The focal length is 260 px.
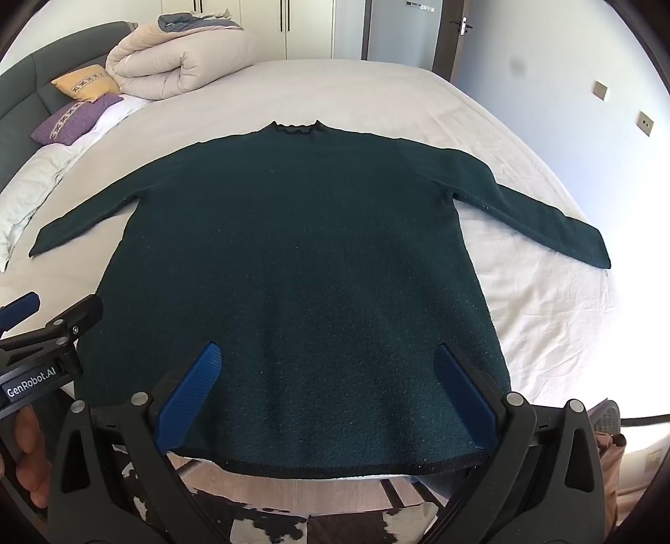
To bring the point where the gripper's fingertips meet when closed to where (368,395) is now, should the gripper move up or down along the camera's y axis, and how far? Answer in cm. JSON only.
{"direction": "down", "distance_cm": 8.3}

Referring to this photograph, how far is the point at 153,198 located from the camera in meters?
0.409

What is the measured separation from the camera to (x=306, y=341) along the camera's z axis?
271 millimetres

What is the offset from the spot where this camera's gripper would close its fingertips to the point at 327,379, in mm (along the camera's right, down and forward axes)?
(-6, 72, 112)

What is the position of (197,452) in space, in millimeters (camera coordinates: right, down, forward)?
(-136, 184, 187)

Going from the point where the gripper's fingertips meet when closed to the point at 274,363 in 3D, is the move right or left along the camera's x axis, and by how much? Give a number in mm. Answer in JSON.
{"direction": "left", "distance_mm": 61}

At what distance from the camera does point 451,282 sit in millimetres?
315

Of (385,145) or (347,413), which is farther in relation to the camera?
(385,145)

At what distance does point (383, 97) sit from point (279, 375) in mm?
976

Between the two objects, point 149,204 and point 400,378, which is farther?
point 149,204

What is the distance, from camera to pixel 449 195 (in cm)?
41.8

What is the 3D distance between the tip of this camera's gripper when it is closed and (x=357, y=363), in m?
0.135

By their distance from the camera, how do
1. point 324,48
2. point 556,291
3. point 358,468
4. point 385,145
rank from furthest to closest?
point 324,48, point 385,145, point 556,291, point 358,468

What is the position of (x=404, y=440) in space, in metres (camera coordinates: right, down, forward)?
(0.066, 0.158, 0.196)

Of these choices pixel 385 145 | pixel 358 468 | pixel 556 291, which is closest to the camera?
pixel 358 468

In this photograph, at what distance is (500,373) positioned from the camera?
0.235 meters

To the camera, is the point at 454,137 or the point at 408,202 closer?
the point at 408,202

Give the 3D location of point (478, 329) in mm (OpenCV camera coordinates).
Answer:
(174, 72, 272)

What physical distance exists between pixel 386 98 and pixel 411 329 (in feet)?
2.912

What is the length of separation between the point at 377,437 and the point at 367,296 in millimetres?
160

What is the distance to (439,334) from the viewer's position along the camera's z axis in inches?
10.75

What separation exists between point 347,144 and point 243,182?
0.792 ft

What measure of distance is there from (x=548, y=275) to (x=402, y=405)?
359 mm

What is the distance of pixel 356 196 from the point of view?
16.57 inches

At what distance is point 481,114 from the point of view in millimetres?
777

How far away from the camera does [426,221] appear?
1.261ft

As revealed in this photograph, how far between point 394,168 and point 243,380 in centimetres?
44.5
